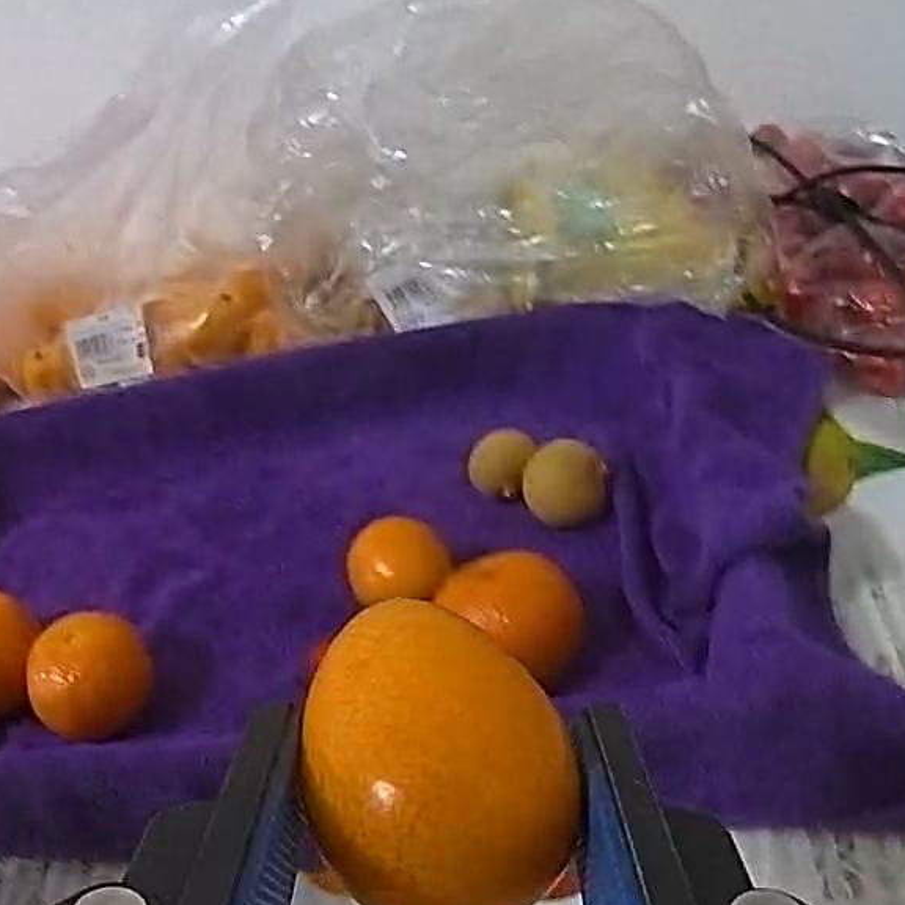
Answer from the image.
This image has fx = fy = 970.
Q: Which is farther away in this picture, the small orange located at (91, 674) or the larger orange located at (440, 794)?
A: The small orange sits farther back.
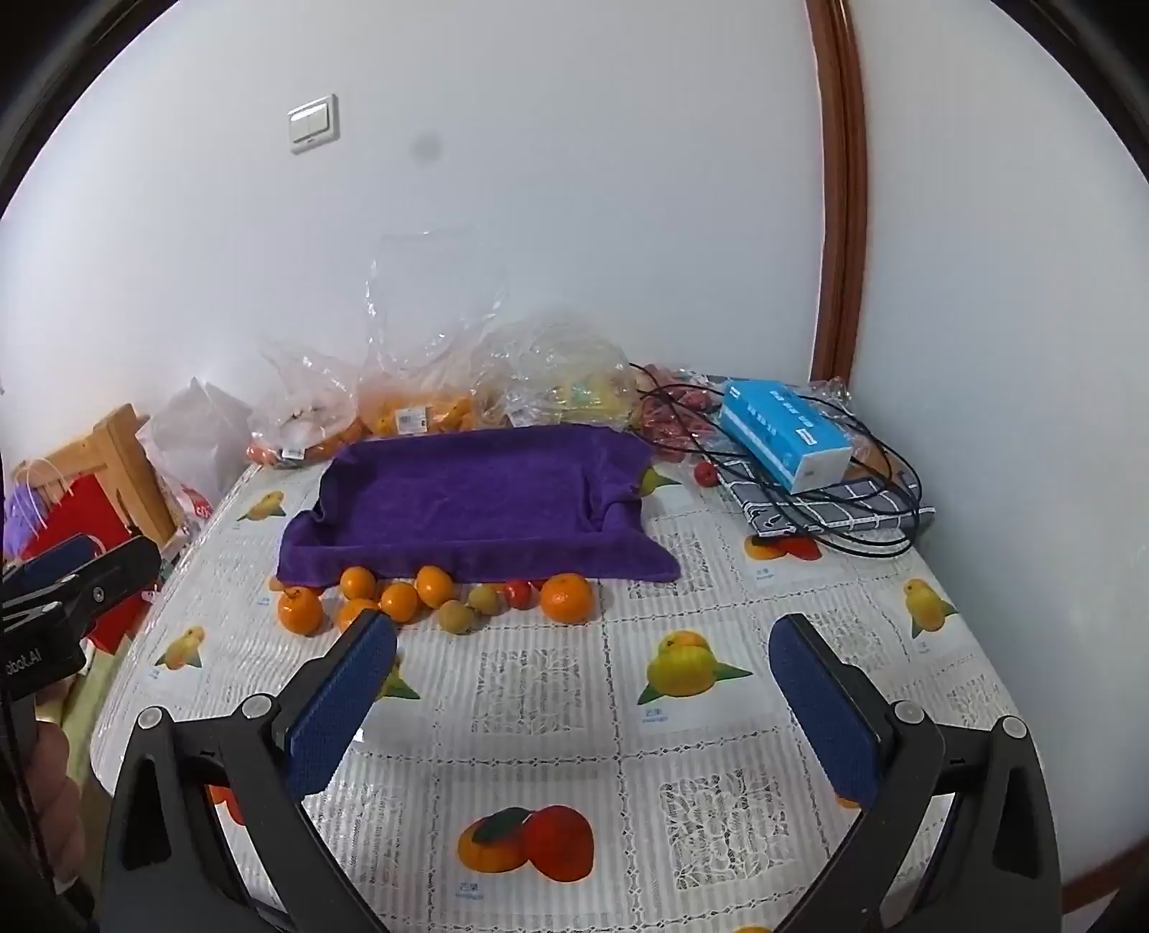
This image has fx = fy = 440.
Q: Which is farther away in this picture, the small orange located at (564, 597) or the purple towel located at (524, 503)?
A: The purple towel sits farther back.
